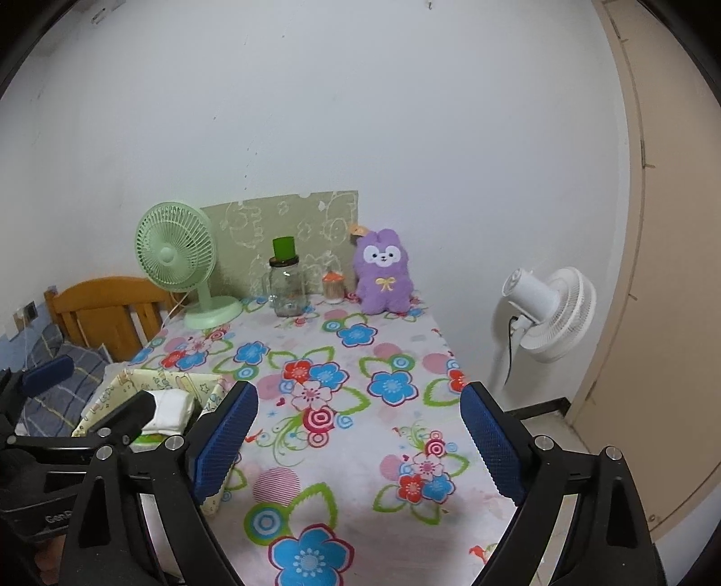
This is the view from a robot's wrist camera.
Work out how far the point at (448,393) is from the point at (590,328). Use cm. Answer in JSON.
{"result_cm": 99.7}
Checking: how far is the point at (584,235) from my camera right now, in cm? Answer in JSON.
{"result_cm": 72.5}
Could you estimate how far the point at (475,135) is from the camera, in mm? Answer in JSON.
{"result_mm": 603}
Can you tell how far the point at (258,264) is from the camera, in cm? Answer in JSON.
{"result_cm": 74.4}
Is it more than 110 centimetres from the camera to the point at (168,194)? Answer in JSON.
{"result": false}
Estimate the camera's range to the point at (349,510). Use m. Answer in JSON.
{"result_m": 0.242}
